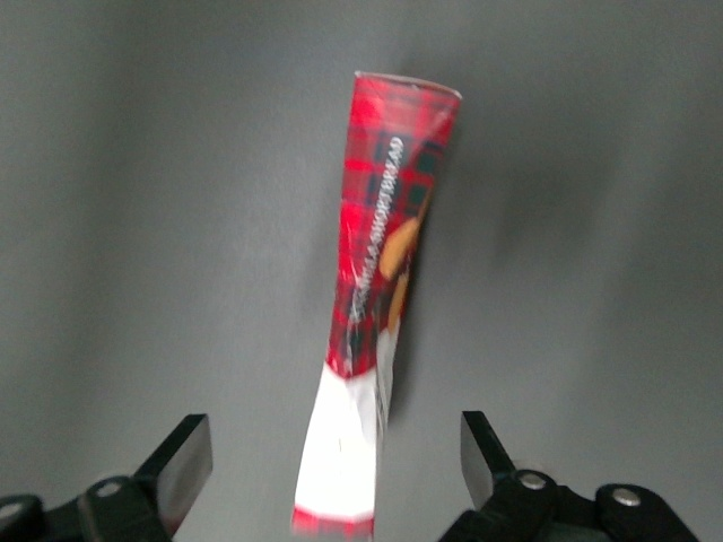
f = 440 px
I'm trying to figure out if the point at (247,370) or the point at (199,23) is closer to the camera. Which?
1. the point at (247,370) 2. the point at (199,23)
-> 2.
Tell me how far into the scene the point at (333,36) sits, measured from the camera.
1. 0.13 m 2. 0.25 m 3. 0.46 m 4. 0.07 m
-> 2.
Looking at this photo, what's the depth of the point at (473,67)?
1. 0.47 m 2. 0.25 m
-> 2.
Does the gap between the lens and the point at (301,396) exceed 0.58 m?
1. Yes 2. No
-> 2.
If I'm looking through this camera, how far away is the point at (438,290)?
1. 0.28 m 2. 0.60 m
-> 1.
